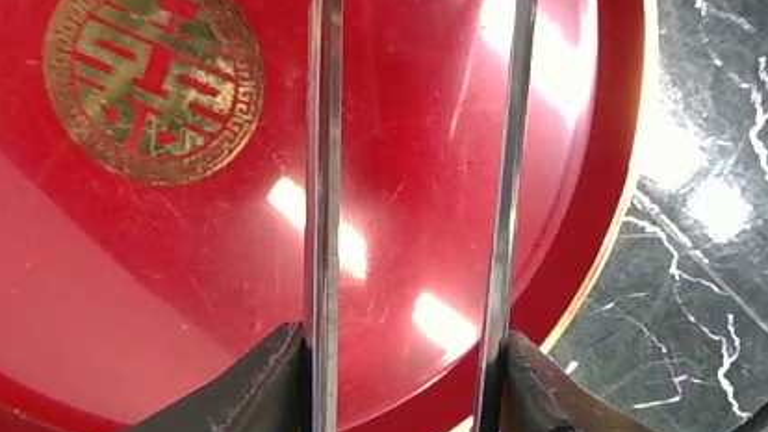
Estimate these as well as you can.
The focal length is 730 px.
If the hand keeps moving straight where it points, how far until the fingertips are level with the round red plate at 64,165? Only counting the approach direction, the round red plate at 64,165 is forward of the fingertip plane by 3.7in.
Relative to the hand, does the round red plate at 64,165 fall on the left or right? With respect to the fingers, the round red plate at 64,165 is located on the left.
